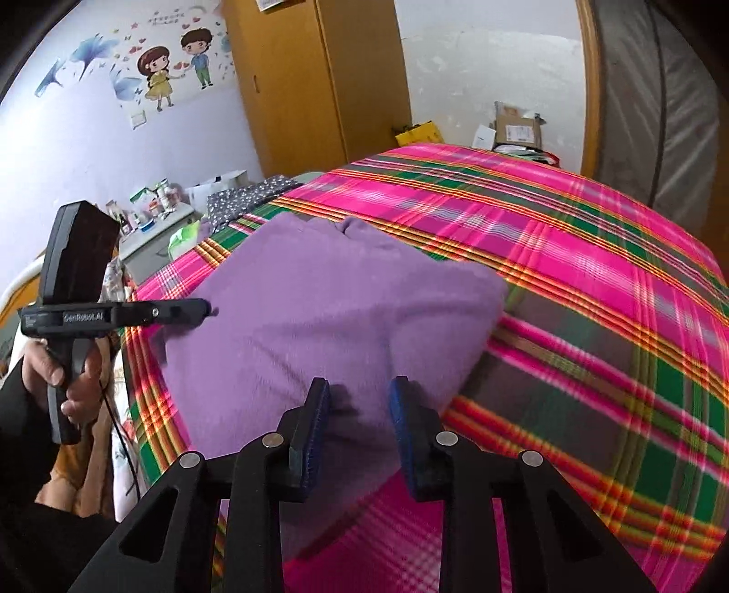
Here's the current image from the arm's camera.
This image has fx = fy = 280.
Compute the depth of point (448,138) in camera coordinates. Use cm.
126.2 centimeters
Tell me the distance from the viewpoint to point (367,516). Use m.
0.110 meters
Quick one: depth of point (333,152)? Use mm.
1125 millimeters
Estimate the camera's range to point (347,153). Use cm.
111.6 centimeters
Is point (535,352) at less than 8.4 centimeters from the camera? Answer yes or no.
No
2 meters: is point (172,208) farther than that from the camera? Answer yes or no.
No
